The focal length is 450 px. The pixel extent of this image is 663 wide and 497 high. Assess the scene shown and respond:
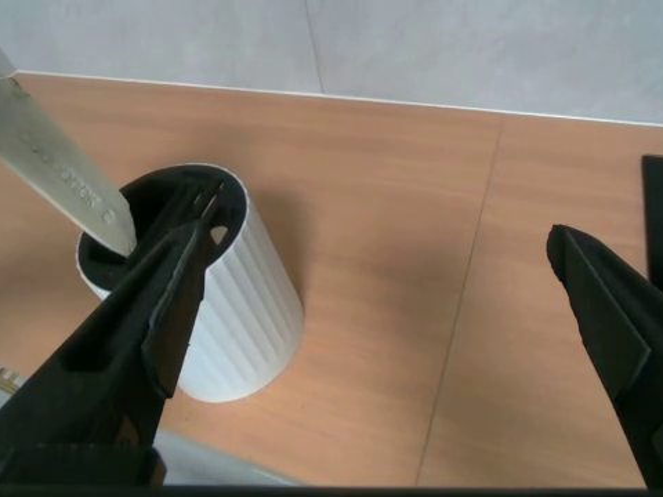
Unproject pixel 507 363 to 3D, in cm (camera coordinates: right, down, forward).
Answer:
(17.5, 11.5, 44.1)

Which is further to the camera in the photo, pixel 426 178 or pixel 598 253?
pixel 426 178

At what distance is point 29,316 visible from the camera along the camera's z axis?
60.1 centimetres

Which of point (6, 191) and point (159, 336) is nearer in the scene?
point (159, 336)

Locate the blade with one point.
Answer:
[40,138]

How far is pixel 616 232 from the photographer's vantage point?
20.33 inches

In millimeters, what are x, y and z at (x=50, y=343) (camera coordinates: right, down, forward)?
(-346, 117, 564)

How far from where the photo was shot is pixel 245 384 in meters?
0.446

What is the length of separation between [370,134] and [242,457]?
0.504 meters

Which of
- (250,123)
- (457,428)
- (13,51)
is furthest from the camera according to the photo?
(13,51)

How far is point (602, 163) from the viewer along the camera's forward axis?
0.595m

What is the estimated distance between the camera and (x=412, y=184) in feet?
2.081

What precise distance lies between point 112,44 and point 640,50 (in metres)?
0.921

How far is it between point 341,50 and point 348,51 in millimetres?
13

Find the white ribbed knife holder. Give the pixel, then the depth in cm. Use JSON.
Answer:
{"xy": [241, 338], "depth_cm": 40.3}

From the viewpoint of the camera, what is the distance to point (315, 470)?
41.1 cm

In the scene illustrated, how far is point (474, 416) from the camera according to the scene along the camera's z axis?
41.5 centimetres

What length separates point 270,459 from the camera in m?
0.425

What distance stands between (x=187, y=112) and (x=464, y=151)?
0.532 meters
